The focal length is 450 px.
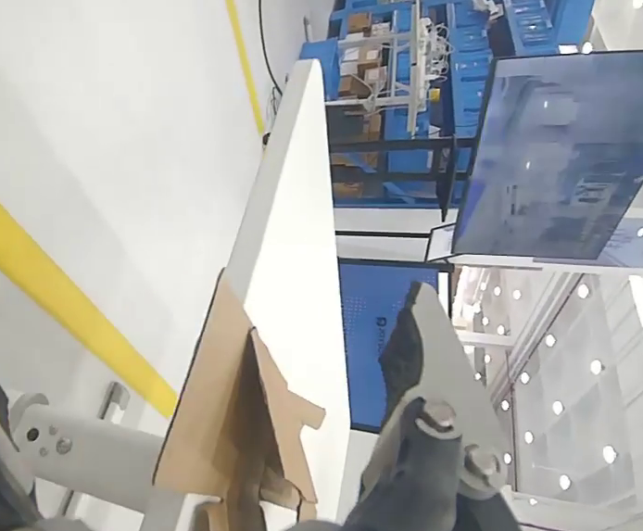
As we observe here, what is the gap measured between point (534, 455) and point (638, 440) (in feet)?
5.068

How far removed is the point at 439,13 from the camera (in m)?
4.089

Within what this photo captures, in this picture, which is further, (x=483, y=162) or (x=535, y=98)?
(x=483, y=162)

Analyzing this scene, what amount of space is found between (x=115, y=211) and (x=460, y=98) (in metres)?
2.961

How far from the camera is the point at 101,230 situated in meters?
1.009

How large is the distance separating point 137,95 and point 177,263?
0.558m

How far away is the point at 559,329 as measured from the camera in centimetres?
681.8

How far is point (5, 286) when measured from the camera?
70.7 centimetres

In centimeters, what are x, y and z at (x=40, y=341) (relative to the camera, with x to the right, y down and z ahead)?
(-57.0, 16.0, 80.7)

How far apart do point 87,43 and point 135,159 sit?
0.324 m

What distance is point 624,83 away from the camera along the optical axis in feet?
6.997

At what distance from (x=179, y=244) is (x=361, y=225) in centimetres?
266.2

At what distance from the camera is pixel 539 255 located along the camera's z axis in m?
3.164

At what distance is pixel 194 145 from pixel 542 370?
263.43 inches

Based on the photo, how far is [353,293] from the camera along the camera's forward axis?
170.37 inches

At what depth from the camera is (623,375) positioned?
5708 millimetres

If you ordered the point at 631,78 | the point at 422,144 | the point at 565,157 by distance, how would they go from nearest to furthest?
the point at 631,78 → the point at 565,157 → the point at 422,144

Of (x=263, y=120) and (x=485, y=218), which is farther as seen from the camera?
(x=485, y=218)

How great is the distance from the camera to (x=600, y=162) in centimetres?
246.5

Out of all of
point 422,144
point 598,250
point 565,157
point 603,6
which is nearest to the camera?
point 565,157

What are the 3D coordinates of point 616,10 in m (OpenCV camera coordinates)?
(3.149, -2.742, 5.522)

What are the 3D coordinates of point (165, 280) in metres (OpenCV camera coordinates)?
(-0.492, 0.048, 1.370)

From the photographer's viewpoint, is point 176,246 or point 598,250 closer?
point 176,246
